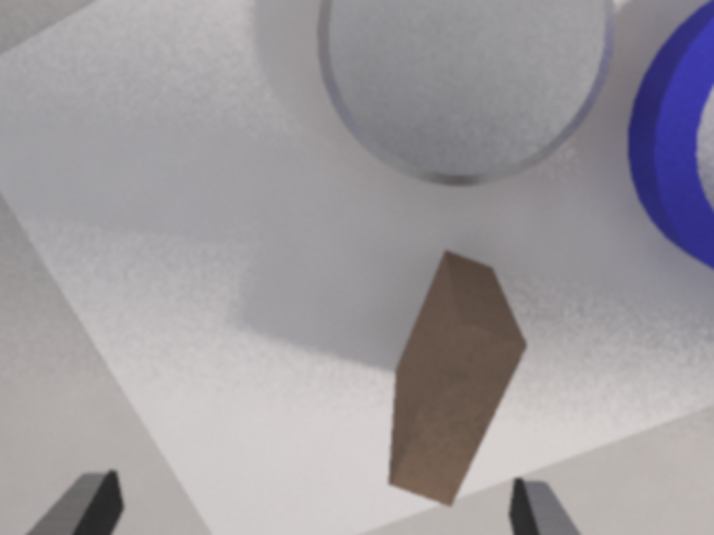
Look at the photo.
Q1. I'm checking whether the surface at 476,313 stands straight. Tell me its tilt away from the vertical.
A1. 0 degrees

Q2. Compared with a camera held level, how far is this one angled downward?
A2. 73 degrees

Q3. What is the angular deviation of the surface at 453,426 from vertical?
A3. 90 degrees

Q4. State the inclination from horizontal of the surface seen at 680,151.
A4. 0 degrees

